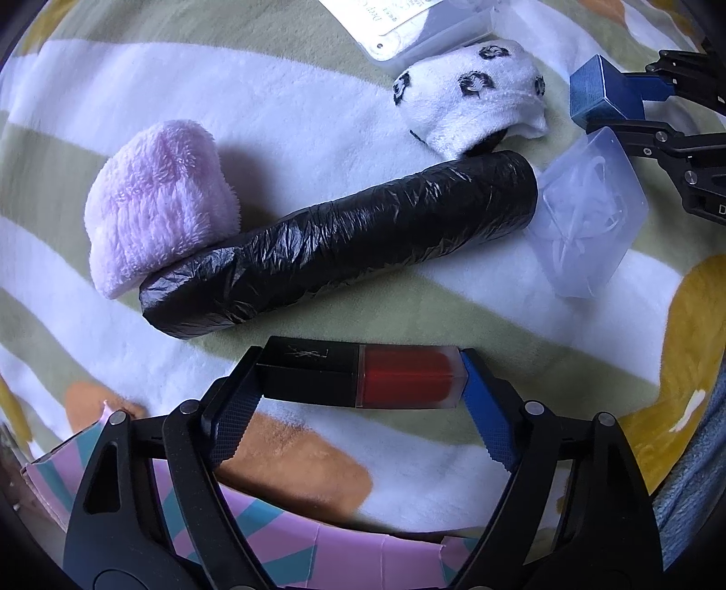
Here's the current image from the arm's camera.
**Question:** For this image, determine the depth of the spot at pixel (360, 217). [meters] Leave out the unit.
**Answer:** 0.078

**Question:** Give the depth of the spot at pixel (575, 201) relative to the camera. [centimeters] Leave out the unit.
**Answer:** 8.7

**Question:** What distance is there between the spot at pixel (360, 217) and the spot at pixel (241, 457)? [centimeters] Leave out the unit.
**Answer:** 11.8

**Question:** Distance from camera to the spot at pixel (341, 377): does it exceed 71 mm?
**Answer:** yes

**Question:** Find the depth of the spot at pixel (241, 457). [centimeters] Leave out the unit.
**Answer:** 10.4

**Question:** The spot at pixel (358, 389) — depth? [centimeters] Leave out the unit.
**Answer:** 9.0

